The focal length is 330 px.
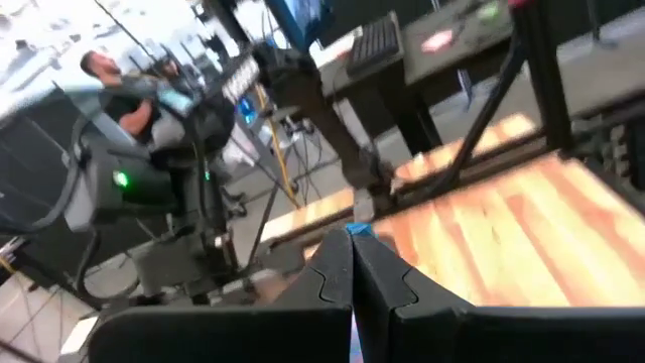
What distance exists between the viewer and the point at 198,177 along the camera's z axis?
316mm

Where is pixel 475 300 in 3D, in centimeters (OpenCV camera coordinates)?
(22.9, 17.8, 49.5)

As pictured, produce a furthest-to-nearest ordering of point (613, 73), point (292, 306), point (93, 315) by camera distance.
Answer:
point (93, 315) → point (613, 73) → point (292, 306)

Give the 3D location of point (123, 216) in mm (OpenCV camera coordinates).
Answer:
(-168, 26, 270)

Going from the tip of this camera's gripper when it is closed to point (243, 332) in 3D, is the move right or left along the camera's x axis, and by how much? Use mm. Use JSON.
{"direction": "left", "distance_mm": 19}

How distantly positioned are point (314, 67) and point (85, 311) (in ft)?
11.178

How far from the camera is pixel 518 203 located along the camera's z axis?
1.931 feet

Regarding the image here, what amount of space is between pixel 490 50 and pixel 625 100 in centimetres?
32.4

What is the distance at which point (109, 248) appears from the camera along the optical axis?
356.2 cm

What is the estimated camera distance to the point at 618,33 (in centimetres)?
214.9

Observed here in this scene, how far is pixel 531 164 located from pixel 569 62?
7.034 feet

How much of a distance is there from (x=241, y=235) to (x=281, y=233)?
1945 millimetres

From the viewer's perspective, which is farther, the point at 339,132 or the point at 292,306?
the point at 339,132

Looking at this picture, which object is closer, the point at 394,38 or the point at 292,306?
the point at 292,306

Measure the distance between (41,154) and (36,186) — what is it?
1.141ft

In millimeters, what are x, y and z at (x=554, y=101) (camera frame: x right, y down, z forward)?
(406, -147, 571)

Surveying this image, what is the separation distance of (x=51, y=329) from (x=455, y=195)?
3.339 meters

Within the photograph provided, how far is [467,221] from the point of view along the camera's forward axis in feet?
2.031

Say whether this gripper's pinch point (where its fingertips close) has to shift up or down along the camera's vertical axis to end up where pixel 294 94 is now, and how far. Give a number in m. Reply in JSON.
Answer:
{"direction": "up", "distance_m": 0.166}

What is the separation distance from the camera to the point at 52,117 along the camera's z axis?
2.787 metres

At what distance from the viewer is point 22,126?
2.793m

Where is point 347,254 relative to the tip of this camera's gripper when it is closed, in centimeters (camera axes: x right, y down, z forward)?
(-0.5, -0.2, -2.9)

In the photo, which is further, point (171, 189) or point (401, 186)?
point (401, 186)

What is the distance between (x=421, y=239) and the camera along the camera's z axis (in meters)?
0.645

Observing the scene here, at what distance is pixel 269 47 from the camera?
46.6 centimetres

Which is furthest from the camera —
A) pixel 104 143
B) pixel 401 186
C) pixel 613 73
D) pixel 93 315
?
pixel 93 315

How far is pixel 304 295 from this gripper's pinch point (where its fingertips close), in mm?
50
